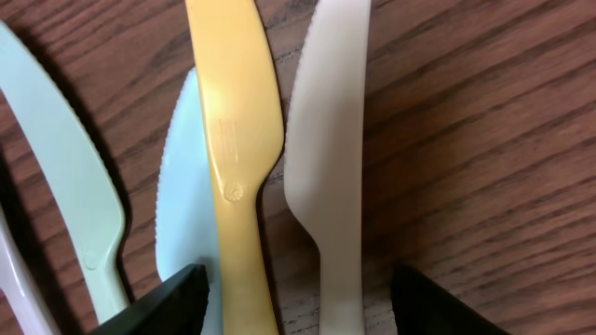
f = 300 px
Q1. The pale plastic utensil near (x=187, y=247): nearer than 1 inch to the end effector's fingertips?
A: No B: Yes
A1. A

Q2. What's the move from fingertips to the whitish knife near (x=323, y=142), per gripper axis?
A: 0.3 inches right, 1.6 inches up, 0.5 inches forward B: 0.3 inches right, 1.6 inches down, 0.5 inches forward
A2. A

